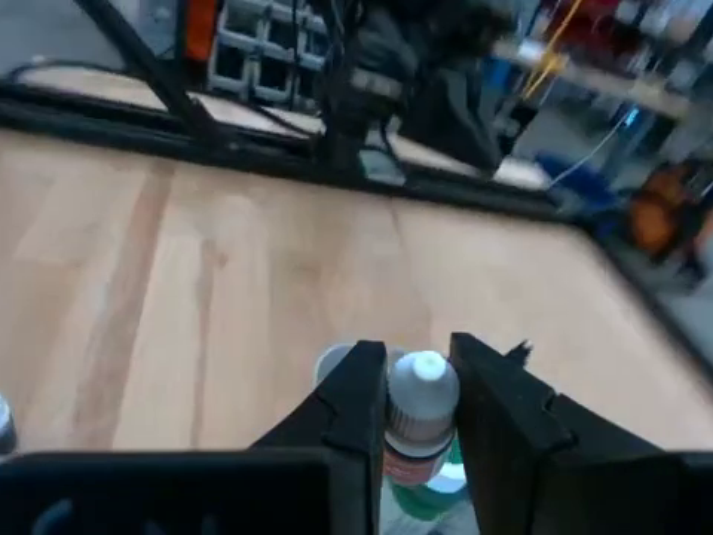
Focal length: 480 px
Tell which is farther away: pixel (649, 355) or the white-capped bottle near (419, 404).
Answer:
pixel (649, 355)
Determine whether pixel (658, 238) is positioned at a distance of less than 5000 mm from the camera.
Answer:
yes
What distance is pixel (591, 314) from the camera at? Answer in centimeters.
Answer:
51.7 cm
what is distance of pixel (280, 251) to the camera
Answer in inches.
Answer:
17.5 in
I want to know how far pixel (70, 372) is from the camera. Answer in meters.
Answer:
0.298 m
